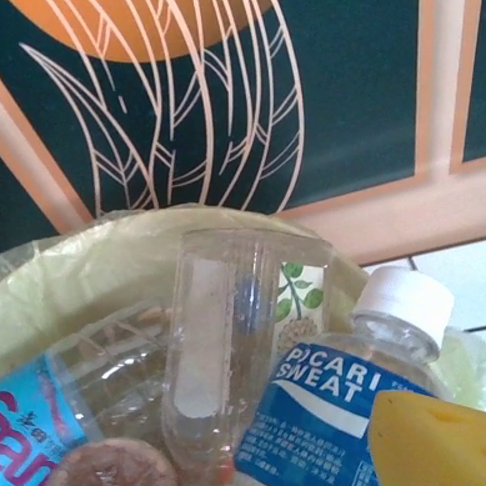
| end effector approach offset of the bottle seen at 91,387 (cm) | 11.6 |
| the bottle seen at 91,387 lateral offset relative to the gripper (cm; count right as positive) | -4.1 |
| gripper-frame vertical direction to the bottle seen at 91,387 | down |
